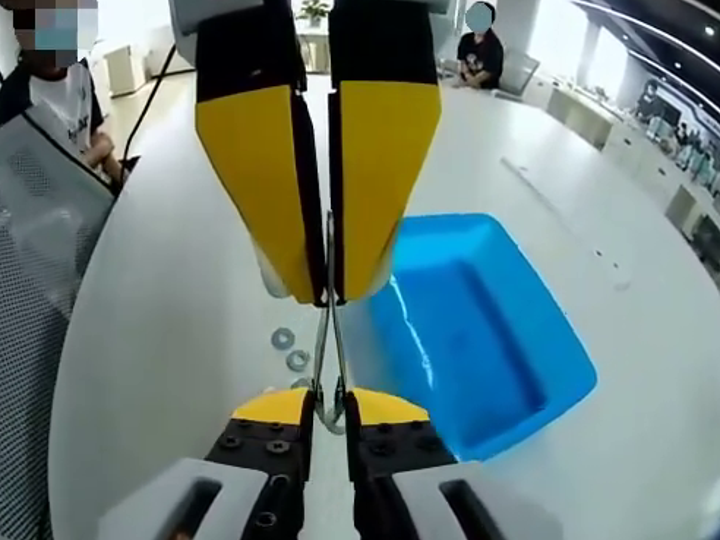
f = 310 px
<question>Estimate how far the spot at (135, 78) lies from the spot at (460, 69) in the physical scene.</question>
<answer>About 3756 mm, straight-line.</answer>
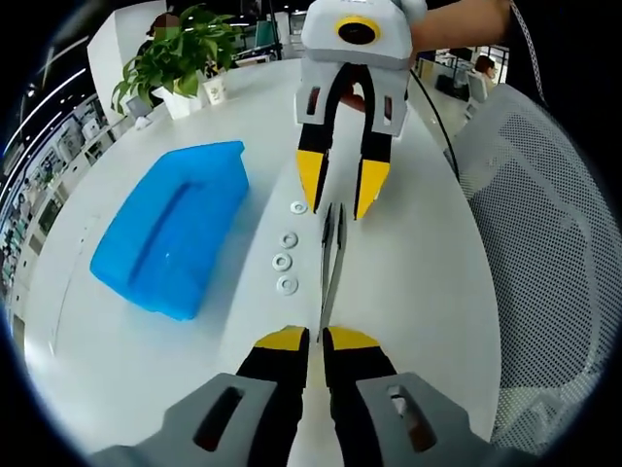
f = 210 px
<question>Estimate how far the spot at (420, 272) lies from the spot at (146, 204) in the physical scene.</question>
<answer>About 280 mm, straight-line.</answer>
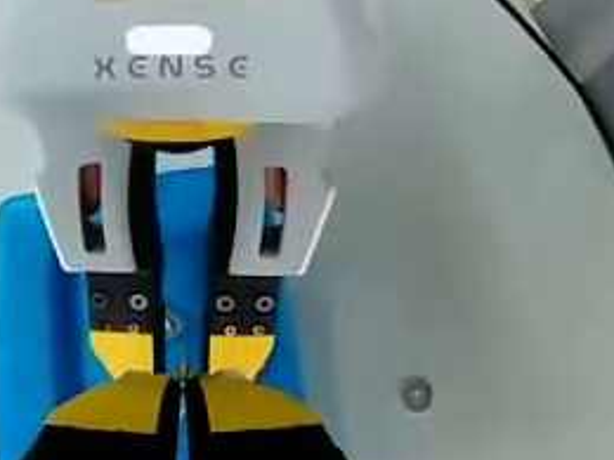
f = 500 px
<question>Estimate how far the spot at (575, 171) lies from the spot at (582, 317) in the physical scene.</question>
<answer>About 93 mm, straight-line.</answer>
